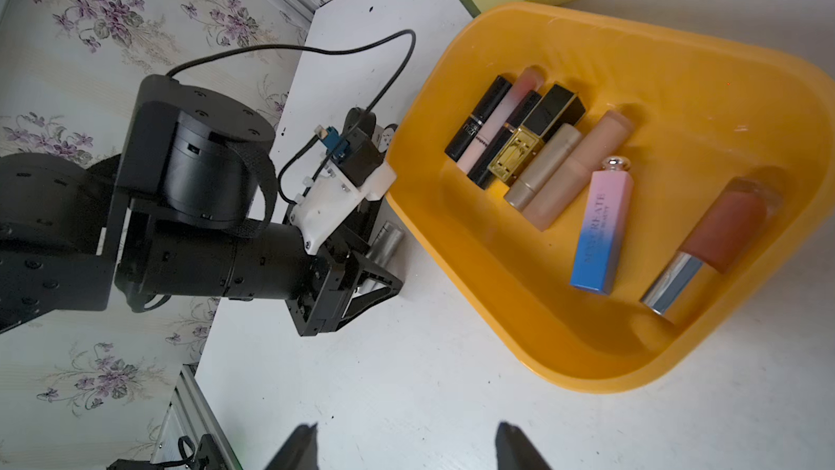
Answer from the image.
How much does the pink-and-blue tube measure along its longest side? Tell me briefly.
close to 81 millimetres

Is the silver cap or is the pink-and-blue tube the farther one from the camera? Tell me briefly.
The pink-and-blue tube is farther.

